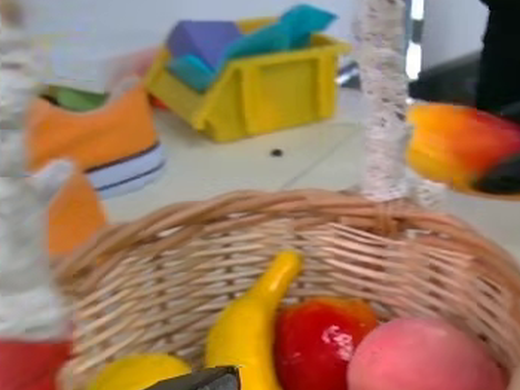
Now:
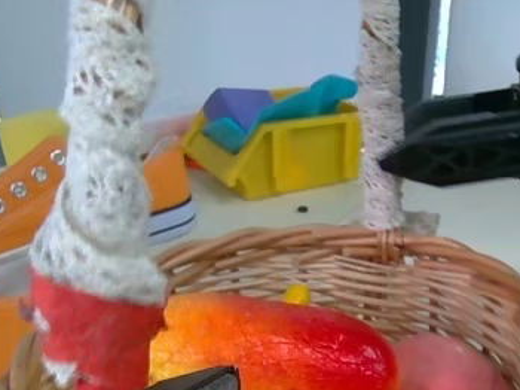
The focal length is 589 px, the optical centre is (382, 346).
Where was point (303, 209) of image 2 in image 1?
[278, 152]
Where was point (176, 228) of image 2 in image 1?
[144, 176]
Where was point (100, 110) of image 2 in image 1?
out of view
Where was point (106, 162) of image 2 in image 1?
out of view
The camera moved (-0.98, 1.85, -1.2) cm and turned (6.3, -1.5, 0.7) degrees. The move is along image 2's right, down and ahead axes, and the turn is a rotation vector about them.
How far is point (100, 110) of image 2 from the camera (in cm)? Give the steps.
Match in image 1: out of view, so can't triangulate
Estimated depth ≈ 9.8 cm
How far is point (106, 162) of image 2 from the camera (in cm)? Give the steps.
Match in image 1: out of view, so can't triangulate
Estimated depth ≈ 10.1 cm
